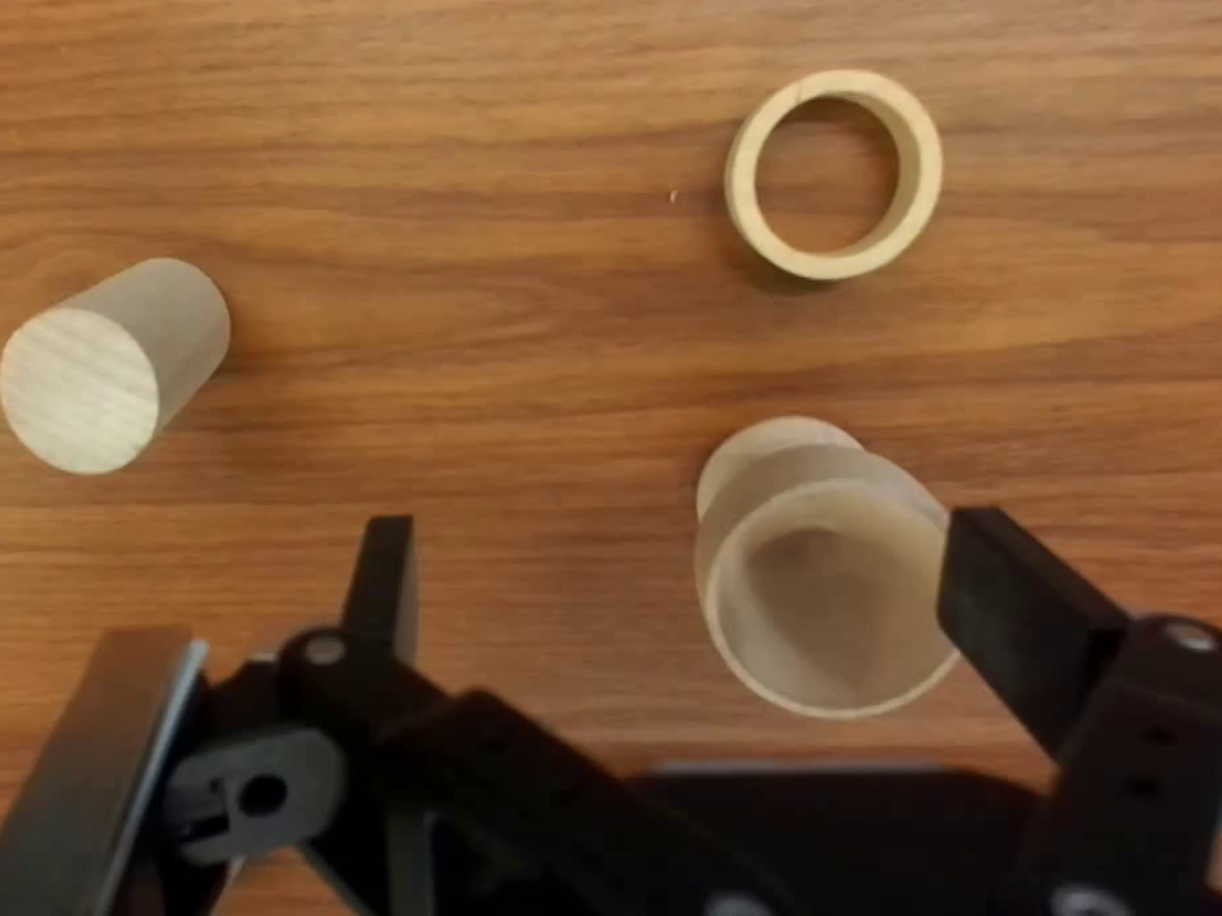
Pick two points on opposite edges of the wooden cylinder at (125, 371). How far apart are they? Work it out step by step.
True size ≈ 2.9 cm
Opposite edges: (59, 305), (172, 418)
Size in pixels = √((172 − 59)² + (418 − 305)²) = 160 px
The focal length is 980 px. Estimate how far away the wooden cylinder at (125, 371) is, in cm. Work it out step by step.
Distance = focal length × true size / size in pixels = 980 × 2.9 / 160 = 17.8 cm
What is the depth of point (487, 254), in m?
0.238
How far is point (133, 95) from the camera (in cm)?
23.7
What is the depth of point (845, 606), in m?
0.197
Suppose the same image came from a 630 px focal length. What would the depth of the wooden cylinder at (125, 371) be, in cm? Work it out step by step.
Distance = focal length × true size / size in pixels = 630 × 2.9 / 160 = 11.4 cm
